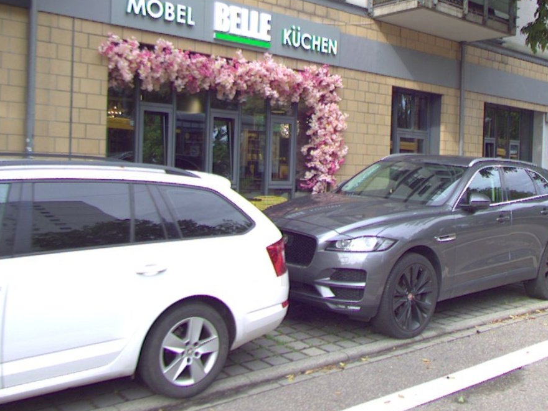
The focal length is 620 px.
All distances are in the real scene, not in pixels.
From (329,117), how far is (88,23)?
4693 mm

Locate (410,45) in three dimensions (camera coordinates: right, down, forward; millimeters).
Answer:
(2868, -3248, 12787)

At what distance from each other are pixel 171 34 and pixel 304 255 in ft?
16.3

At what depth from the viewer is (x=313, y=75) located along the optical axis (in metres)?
11.1

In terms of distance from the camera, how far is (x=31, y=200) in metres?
3.53

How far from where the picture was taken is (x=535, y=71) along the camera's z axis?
1594cm

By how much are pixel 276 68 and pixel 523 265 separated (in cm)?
542

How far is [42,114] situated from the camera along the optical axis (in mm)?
8250

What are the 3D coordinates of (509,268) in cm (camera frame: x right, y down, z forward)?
(258, 67, 673)

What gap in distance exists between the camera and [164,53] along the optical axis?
9.17m

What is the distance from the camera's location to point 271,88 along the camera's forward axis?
34.9 ft

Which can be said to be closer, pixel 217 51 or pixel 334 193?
pixel 334 193

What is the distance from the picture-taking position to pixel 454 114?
1388cm

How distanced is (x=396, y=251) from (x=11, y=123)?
535cm

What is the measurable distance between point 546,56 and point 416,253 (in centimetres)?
1316

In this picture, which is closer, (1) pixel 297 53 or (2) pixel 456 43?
(1) pixel 297 53

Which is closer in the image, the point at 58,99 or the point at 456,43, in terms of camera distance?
the point at 58,99

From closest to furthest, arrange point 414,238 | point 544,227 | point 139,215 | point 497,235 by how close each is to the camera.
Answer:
point 139,215
point 414,238
point 497,235
point 544,227

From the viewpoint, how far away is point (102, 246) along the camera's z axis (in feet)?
14.4

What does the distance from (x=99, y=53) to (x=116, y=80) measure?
0.57 metres

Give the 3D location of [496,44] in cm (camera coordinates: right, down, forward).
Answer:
(549, -382, 1489)

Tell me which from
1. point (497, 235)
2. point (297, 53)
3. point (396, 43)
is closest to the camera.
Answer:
point (497, 235)

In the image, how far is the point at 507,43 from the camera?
50.2 feet
